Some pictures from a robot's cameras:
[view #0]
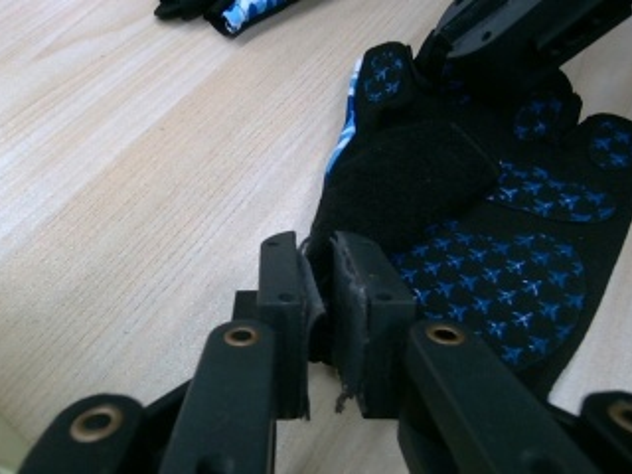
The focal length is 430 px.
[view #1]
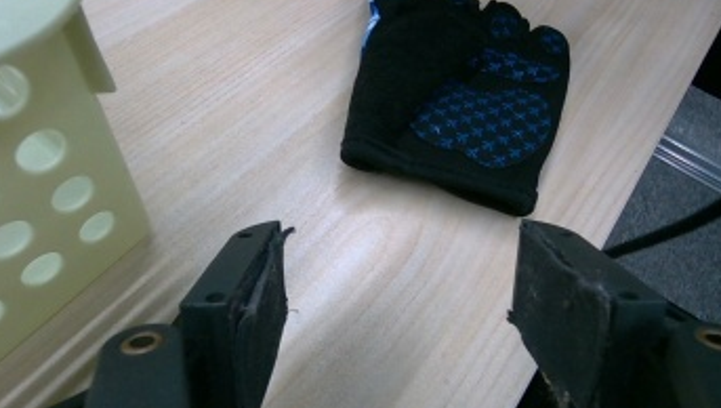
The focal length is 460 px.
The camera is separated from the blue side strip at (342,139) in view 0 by 14 cm.
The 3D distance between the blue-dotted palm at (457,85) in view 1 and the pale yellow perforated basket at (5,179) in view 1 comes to 15 cm.
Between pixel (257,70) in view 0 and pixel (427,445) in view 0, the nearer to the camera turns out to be pixel (427,445) in view 0.
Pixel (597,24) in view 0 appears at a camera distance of 10 cm.
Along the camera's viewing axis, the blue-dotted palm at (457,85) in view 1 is 18 cm out.
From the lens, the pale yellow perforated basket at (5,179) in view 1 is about 8 cm away.
